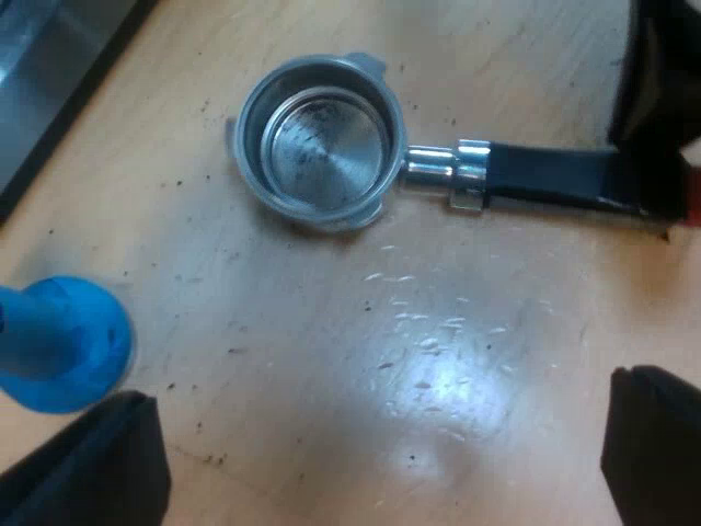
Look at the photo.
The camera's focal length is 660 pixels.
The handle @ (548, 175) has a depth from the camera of 248 mm.
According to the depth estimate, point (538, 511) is 238 mm from the camera.
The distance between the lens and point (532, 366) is 250 mm.
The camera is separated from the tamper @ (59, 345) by 217 mm.
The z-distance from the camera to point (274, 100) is 257 mm.
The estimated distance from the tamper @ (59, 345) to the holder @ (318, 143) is 122 mm.
